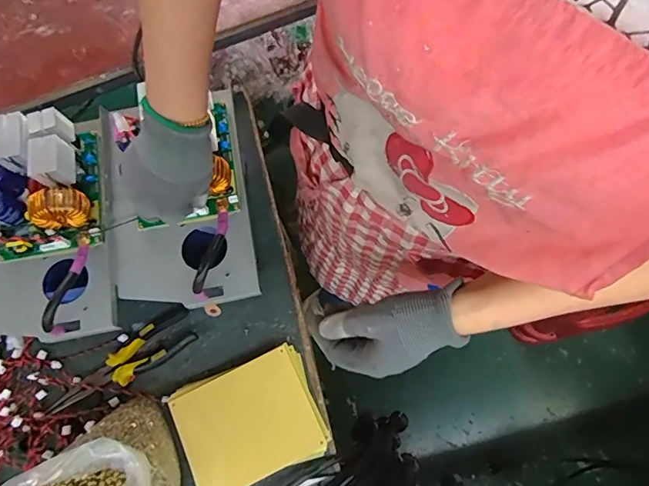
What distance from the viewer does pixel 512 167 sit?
223 mm

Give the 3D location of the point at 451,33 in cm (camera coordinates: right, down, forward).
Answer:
(5.5, -9.1, 19.5)

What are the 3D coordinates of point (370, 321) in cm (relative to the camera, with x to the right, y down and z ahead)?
(3.8, 6.4, 37.0)

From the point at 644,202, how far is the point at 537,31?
0.316 ft

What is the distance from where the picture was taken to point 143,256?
54.4 centimetres

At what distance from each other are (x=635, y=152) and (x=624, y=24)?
51 mm

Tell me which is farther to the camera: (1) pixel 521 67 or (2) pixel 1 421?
(2) pixel 1 421

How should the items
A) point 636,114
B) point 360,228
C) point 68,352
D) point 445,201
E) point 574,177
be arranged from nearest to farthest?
point 636,114, point 574,177, point 445,201, point 360,228, point 68,352

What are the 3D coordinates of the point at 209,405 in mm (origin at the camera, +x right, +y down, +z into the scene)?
(-138, 196, 549)

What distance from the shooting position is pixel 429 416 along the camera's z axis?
124.8cm

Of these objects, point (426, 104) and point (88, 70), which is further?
point (88, 70)

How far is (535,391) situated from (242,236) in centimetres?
106.8

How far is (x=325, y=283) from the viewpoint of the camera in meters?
0.741

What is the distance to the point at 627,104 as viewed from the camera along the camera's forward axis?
0.179 metres

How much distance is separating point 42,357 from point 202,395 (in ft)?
0.723

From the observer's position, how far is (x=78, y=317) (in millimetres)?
526

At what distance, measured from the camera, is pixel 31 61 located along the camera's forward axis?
0.648 metres

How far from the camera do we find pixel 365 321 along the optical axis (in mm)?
373

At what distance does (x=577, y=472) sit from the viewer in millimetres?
1109

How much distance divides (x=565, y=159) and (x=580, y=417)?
4.096 feet

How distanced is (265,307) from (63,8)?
53.5 cm

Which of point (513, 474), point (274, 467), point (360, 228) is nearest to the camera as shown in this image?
point (360, 228)
